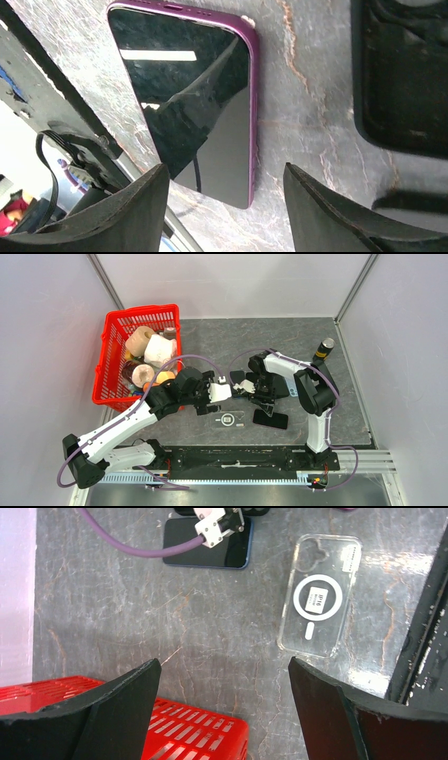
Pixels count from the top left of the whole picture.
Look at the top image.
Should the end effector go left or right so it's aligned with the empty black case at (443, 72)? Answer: right
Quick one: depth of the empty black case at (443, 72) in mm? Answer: 91
